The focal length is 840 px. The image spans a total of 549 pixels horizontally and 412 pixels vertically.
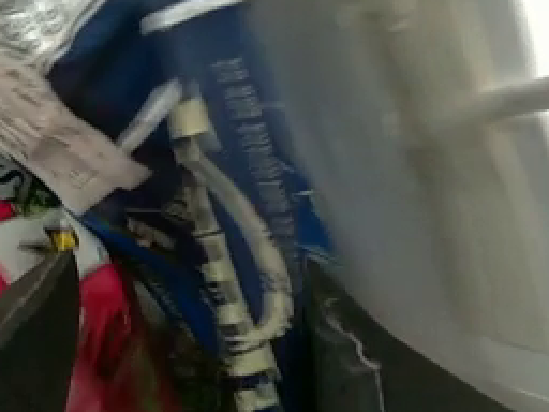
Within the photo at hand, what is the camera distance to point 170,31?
111mm

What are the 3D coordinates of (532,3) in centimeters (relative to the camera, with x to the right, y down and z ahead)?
(12.1, -9.6, 40.2)

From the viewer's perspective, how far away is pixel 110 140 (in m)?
0.126

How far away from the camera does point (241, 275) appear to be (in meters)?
0.121

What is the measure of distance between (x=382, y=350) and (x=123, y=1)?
57mm

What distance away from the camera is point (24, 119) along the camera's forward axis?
130mm

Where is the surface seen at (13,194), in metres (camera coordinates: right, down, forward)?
(-0.060, -0.003, 0.190)

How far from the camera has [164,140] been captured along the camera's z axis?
0.121m

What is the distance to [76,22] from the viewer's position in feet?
0.378

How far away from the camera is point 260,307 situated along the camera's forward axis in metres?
0.122

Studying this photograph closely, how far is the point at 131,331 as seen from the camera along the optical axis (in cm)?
17.4

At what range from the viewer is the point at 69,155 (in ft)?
0.435

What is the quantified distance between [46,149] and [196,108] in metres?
0.033

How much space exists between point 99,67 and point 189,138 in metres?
0.017

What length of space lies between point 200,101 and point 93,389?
0.272 ft

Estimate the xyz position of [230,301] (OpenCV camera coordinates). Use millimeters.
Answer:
(-6, 14, 120)
